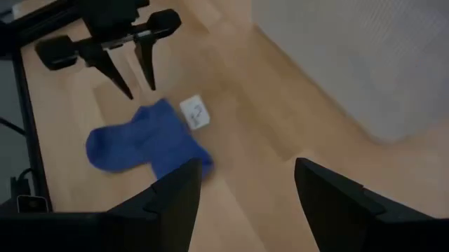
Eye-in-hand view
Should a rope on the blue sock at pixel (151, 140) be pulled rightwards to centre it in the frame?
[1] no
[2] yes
2
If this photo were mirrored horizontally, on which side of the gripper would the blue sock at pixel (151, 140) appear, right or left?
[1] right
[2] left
1
